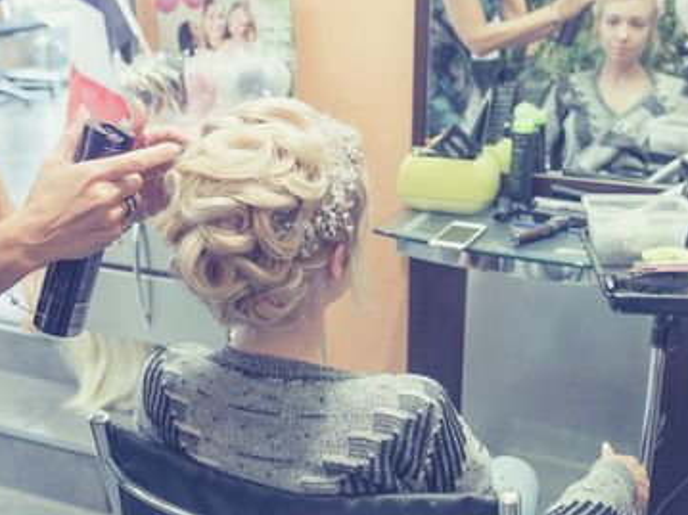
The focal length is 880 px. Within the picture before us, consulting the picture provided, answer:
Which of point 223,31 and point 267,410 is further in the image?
point 223,31

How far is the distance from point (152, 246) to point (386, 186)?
0.59m

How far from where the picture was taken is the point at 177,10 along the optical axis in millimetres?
2070

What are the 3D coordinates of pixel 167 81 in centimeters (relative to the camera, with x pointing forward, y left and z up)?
(196, 40, 40)

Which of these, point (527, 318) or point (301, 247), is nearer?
point (301, 247)

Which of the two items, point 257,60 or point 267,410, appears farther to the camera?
point 257,60

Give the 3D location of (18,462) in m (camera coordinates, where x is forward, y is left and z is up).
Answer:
(2.41, 0.89, -0.56)

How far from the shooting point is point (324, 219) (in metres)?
0.97

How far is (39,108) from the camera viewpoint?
178 inches

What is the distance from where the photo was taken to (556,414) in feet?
6.77

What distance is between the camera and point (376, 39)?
1.92 metres

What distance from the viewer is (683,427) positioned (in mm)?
1880

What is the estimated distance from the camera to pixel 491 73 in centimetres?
181

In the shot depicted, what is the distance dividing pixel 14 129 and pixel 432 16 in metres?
3.12

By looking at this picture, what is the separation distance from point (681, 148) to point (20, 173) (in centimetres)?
271

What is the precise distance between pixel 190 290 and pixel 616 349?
1238 mm

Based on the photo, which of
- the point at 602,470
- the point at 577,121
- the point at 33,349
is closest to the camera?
the point at 602,470

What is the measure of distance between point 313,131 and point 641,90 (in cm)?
97

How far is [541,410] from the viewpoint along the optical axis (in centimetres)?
207

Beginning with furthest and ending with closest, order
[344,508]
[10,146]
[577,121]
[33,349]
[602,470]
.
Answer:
[10,146] → [33,349] → [577,121] → [602,470] → [344,508]

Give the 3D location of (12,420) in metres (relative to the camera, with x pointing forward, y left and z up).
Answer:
(2.45, 0.93, -0.45)

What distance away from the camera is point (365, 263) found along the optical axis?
107 cm

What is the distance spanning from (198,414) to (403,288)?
117cm
